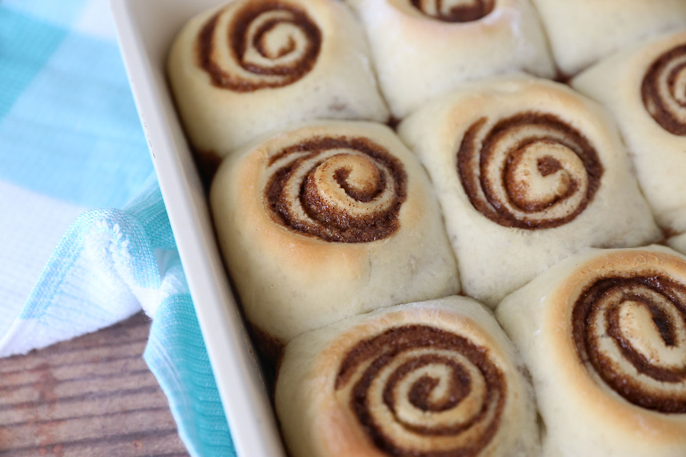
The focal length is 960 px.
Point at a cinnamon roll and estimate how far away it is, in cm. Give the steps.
Location: (526, 179)
Edges: (407, 117), (643, 243)
Size in pixels = sqrt((643 - 407)^2 + (243 - 117)^2) = 268 px
Physical size: about 8.3 cm
Distance from the camera = focal length * physical size / size in pixels = 960 * 8.3 / 268 = 29.7 cm
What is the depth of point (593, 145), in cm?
30.6
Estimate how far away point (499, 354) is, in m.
0.261
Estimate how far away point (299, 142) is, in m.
0.301
